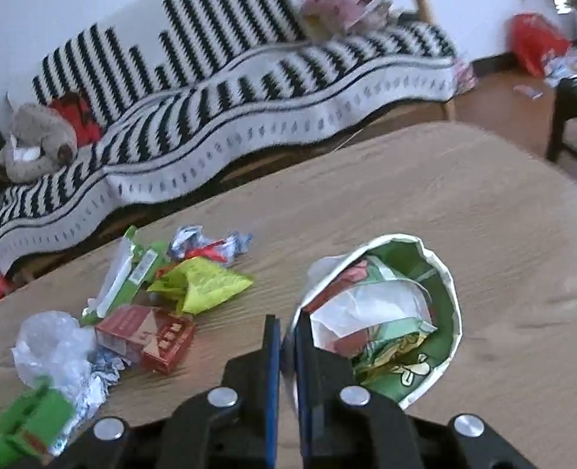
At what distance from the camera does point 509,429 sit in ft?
0.592

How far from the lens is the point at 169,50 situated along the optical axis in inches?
49.68

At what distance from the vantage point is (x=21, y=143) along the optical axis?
116.4 centimetres

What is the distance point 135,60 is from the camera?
1.261 metres

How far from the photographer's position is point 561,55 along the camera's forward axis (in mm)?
1447

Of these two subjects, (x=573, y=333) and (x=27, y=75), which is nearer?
(x=573, y=333)

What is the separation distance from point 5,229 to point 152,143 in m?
0.624

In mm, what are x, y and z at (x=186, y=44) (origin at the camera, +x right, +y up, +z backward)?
(-401, 752, -1260)

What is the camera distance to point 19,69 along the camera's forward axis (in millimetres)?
1254

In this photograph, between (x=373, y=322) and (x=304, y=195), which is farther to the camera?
(x=304, y=195)

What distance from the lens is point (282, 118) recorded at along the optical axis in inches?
36.59

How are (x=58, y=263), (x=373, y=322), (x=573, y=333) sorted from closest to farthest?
1. (x=373, y=322)
2. (x=573, y=333)
3. (x=58, y=263)

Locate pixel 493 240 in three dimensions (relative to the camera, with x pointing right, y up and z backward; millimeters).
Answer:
(194, -6, -307)

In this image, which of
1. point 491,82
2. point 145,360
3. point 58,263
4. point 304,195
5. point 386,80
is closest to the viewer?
point 145,360

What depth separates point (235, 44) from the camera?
1.269 m

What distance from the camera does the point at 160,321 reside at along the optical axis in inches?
13.02

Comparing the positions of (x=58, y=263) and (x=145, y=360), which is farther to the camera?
(x=58, y=263)

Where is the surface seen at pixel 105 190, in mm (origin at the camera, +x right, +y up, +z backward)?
(-523, 126, -948)

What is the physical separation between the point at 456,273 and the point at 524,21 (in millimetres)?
2077

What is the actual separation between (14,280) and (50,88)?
32.97 inches

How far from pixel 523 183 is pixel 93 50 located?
1.579 m

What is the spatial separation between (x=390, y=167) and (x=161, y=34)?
4.078 ft

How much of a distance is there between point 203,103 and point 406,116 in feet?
1.934
